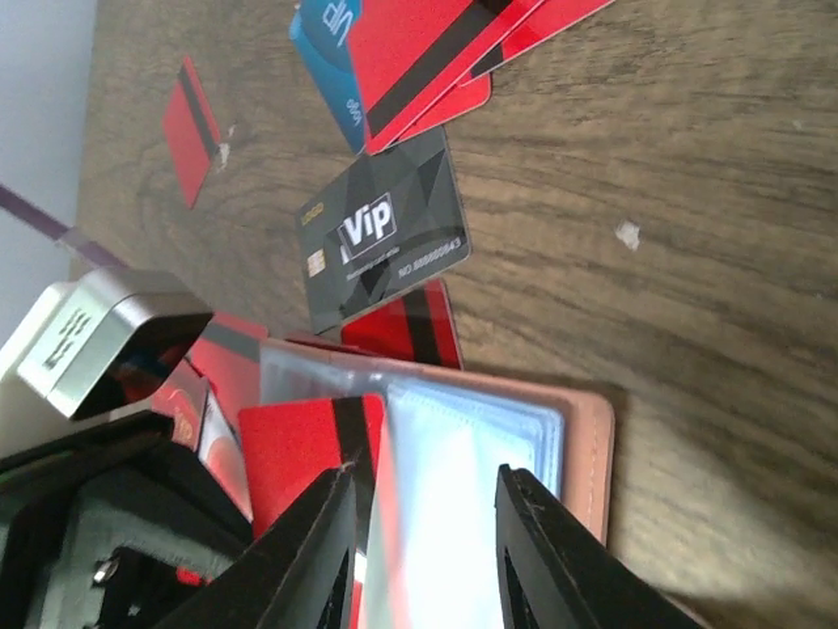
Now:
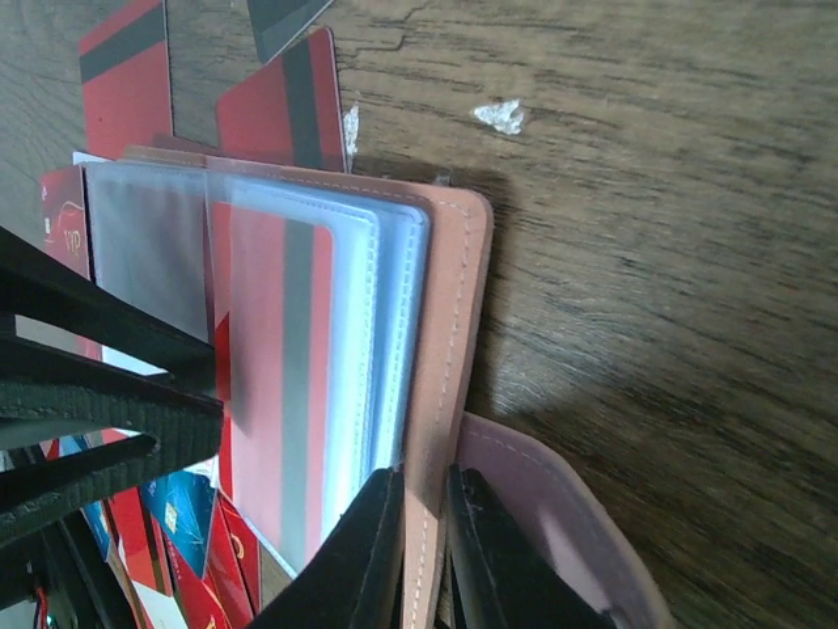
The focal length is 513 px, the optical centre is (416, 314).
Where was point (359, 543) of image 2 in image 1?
on the gripper
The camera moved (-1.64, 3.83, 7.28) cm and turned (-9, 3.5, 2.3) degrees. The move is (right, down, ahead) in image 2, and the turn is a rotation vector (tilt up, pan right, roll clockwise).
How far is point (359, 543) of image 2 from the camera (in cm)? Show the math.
Same point in image 1: it moves with the camera, so can't triangulate
Depth by eye ≈ 6.5 cm
